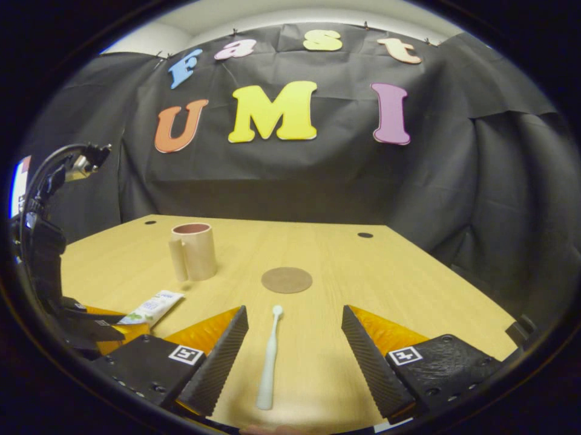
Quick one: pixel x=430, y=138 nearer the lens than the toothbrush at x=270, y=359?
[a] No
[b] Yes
a

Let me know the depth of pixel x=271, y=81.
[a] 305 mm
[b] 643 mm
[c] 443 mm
b

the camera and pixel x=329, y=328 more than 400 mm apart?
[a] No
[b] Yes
a

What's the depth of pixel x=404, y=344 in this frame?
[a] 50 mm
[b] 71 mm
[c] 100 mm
b

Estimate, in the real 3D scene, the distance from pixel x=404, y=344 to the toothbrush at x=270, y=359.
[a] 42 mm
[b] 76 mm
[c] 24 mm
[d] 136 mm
d

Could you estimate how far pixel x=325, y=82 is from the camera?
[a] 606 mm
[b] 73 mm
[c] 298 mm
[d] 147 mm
a

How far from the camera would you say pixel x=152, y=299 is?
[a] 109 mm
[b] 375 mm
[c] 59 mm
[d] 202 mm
d

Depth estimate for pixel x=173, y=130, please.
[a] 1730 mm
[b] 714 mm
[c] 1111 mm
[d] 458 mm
b

